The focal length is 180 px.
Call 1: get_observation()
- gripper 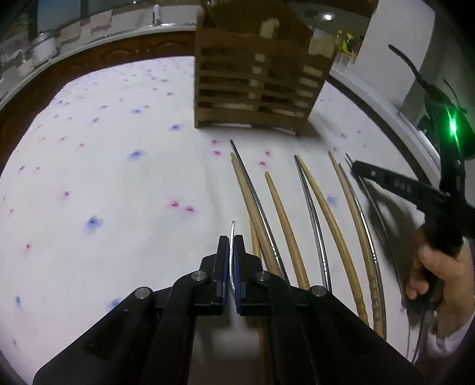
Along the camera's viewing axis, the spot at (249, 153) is 18.9 centimetres out.
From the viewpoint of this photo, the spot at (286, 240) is 13.9 centimetres away.
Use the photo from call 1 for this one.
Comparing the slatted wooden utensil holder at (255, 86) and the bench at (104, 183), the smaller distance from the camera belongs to the bench.
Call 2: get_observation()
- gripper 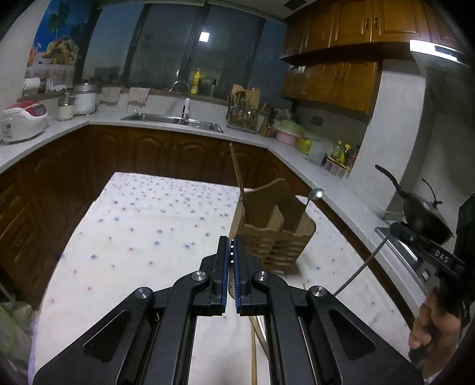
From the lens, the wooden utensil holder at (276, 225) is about 31.3 centimetres away.
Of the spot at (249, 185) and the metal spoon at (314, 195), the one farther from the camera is the spot at (249, 185).
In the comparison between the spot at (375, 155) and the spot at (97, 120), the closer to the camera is the spot at (375, 155).
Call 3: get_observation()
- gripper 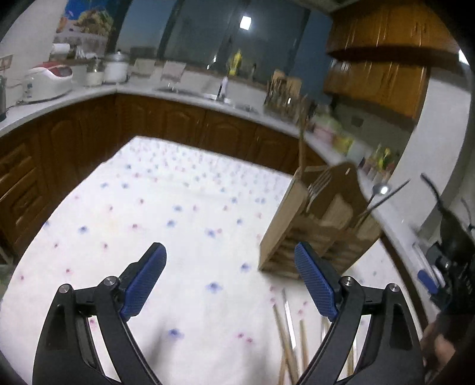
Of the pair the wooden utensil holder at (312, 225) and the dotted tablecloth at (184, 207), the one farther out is the dotted tablecloth.
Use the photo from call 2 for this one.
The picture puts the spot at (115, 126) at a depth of 108.1 centimetres.
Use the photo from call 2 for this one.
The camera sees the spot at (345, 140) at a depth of 120.6 centimetres.
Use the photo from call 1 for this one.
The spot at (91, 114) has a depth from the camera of 20.2 centimetres.
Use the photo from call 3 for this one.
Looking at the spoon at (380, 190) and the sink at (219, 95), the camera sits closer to the spoon.
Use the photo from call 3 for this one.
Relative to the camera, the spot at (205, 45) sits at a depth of 136.9 centimetres.
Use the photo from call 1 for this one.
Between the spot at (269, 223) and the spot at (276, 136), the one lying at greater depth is the spot at (276, 136).
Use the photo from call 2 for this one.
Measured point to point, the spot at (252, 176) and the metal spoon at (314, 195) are 115.8 centimetres apart.
